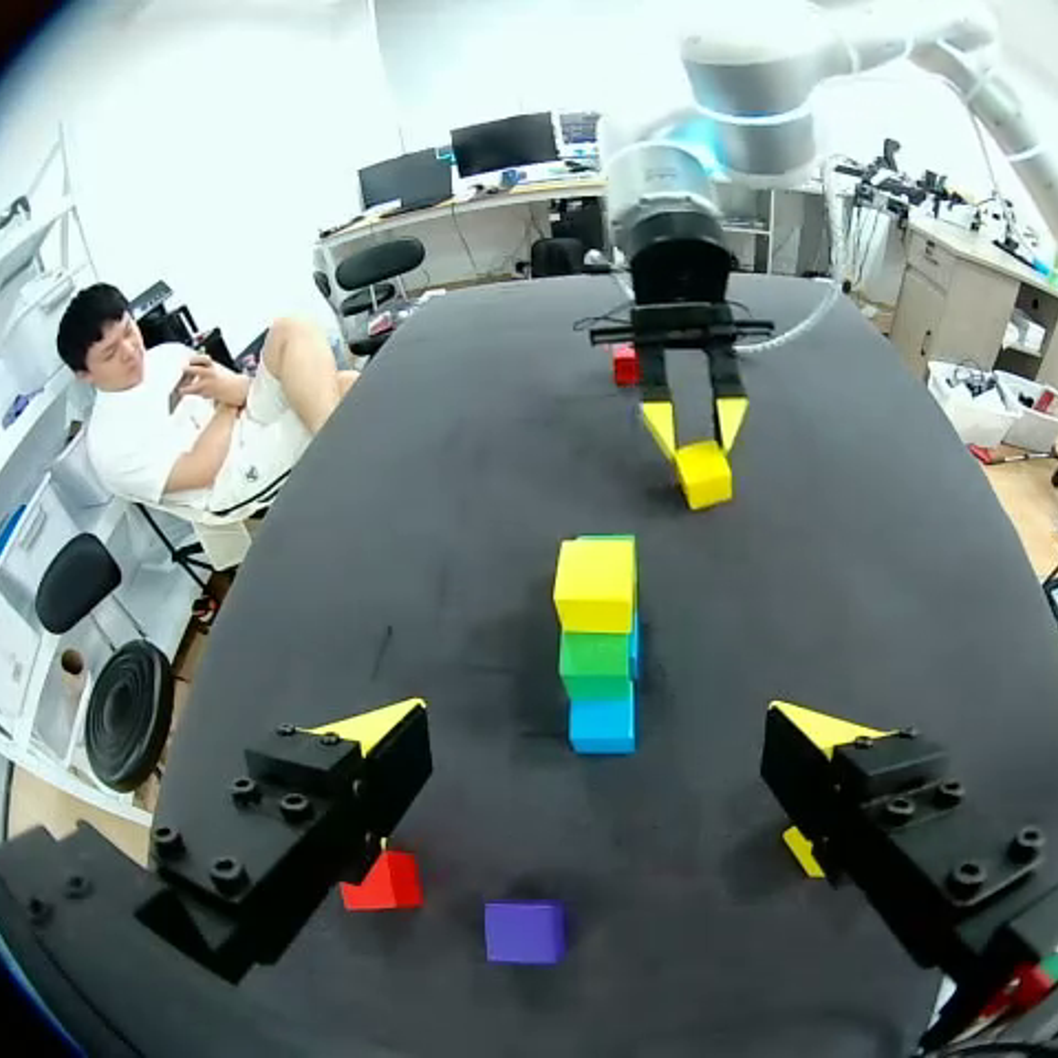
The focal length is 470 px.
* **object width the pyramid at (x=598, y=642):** 3.5 cm
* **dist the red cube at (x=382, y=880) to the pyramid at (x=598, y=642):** 16.0 cm
